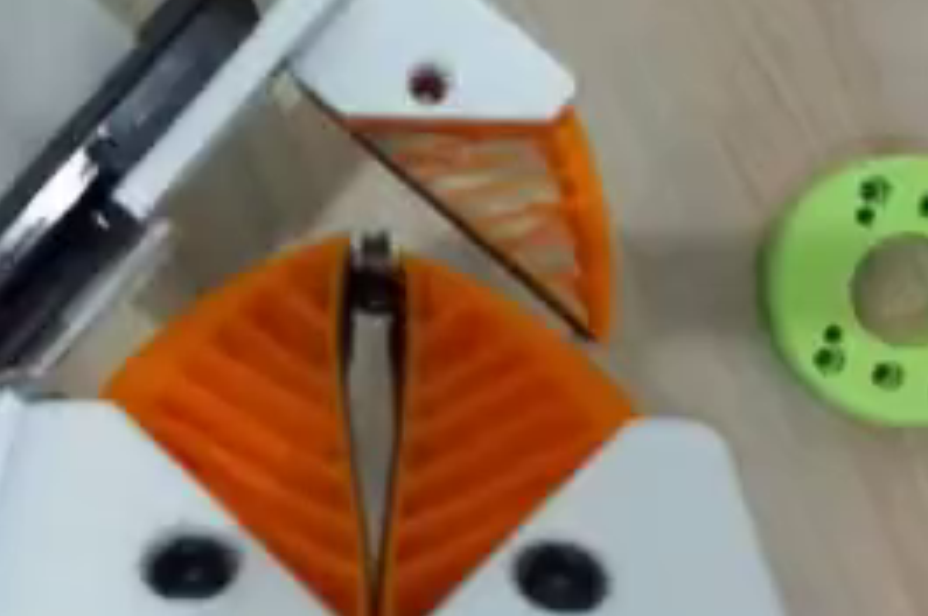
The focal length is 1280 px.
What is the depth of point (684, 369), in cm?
44.6
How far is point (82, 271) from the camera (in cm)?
29.0
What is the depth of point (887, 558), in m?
0.44
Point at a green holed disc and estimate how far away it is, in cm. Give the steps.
Pixel: (901, 386)
Edge pixels: (906, 155), (906, 425)
Size in pixels = 425 - 155 = 270 px
Physical size ~ 8.8 cm
Depth = focal length * physical size / size in pixels = 1280 * 8.8 / 270 = 41.7 cm
